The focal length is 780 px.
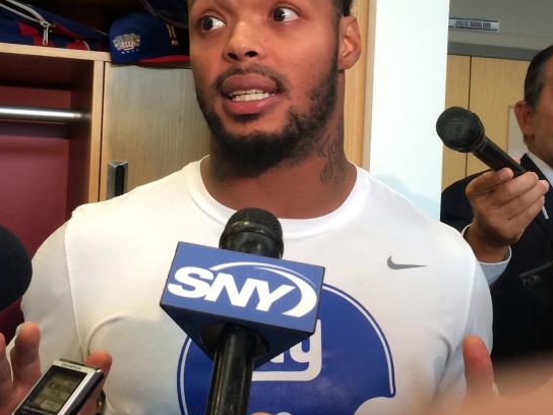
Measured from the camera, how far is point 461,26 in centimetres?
351

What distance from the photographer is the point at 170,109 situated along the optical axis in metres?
1.91

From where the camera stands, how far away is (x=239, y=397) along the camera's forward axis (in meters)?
0.56

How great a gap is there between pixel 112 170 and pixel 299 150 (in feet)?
2.78

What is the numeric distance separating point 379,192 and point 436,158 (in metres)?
0.27

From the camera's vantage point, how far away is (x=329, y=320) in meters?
1.06

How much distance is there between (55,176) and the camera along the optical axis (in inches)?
91.4

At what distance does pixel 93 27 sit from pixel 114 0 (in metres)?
0.22

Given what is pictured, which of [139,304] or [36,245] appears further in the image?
[36,245]

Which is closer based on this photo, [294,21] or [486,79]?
[294,21]

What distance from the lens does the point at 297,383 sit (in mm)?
1033

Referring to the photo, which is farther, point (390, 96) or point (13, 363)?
point (390, 96)

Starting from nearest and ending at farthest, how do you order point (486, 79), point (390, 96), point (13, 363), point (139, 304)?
point (13, 363)
point (139, 304)
point (390, 96)
point (486, 79)

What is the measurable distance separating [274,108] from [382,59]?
369 millimetres

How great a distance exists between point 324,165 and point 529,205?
1.08ft

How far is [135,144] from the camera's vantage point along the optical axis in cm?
190

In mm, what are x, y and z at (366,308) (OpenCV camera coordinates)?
(125, 140, 1080)

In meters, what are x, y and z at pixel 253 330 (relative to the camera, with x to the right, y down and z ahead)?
(-0.02, 0.10, 0.61)

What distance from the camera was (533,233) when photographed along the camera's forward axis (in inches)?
65.2

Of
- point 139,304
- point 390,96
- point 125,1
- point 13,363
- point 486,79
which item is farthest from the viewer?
point 486,79

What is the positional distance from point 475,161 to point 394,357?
2.60 m

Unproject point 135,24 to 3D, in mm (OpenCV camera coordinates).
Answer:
(-339, -439, 1861)

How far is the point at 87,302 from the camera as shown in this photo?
3.65 feet
